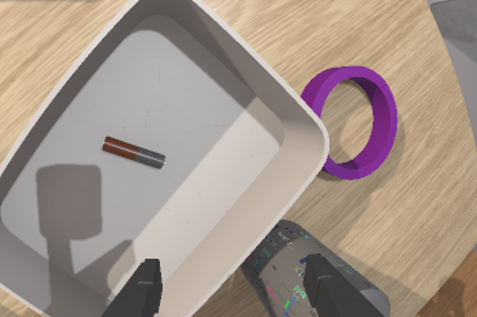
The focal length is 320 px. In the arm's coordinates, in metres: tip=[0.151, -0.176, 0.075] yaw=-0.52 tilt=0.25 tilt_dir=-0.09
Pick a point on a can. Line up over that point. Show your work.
Can: pixel (287, 294)
Spot straight below the gripper: (195, 206)
Gap right in the image ≈ 0.041 m
Gap up in the image ≈ -0.035 m
Image right, in the arm's axes = (cos(yaw), sin(yaw)) = (cos(-0.52), sin(-0.52)) = (0.868, -0.497)
Image up, in the arm's axes = (-sin(yaw), cos(yaw)) = (0.497, 0.868)
Move = gap right × image right + gap up × image up = 0.041 × (0.868, -0.497) + (-0.035) × (0.497, 0.868) = (0.018, -0.051) m
Target = tip + move = (0.151, -0.176) + (0.018, -0.051) = (0.169, -0.227) m
Length of the move = √(0.018² + (-0.051)²) = 0.054 m
Lined up to begin with (within 0.02 m)? 0.054 ≥ 0.02, so no
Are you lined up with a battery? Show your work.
Battery: pixel (133, 152)
Spot straight below the gripper: (195, 206)
Gap right in the image ≈ -0.045 m
Gap up in the image ≈ 0.046 m
Image right, in the arm's axes = (cos(yaw), sin(yaw)) = (cos(-0.52), sin(-0.52)) = (0.868, -0.497)
Image up, in the arm's axes = (-sin(yaw), cos(yaw)) = (0.497, 0.868)
Move = gap right × image right + gap up × image up = -0.045 × (0.868, -0.497) + 0.046 × (0.497, 0.868) = (-0.016, 0.062) m
Target = tip + move = (0.151, -0.176) + (-0.016, 0.062) = (0.135, -0.114) m
Length of the move = √((-0.016)² + 0.062²) = 0.064 m
Lined up (within 0.02 m)? 0.064 ≥ 0.02, so no
